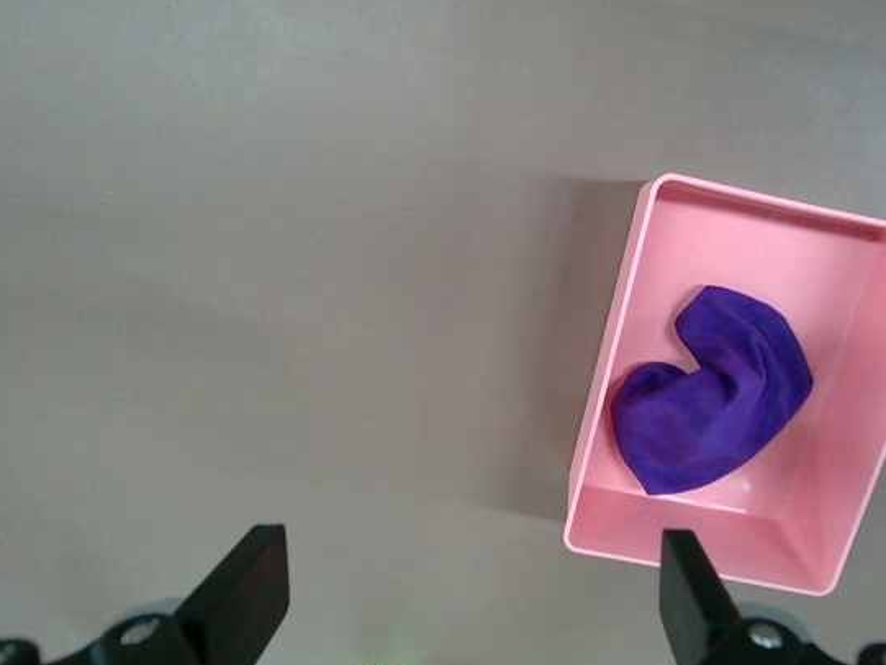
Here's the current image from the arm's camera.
Q: How far should the end effector advance along its axis to be level with the purple cloth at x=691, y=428? Reply in plain English.
A: For the fingertips to be even with the purple cloth, the arm must advance 38.8 cm.
Q: Should you shift left or right to be lined up with the purple cloth? Reply in plain English.
A: The side of the gripper that the purple cloth is on is the right.
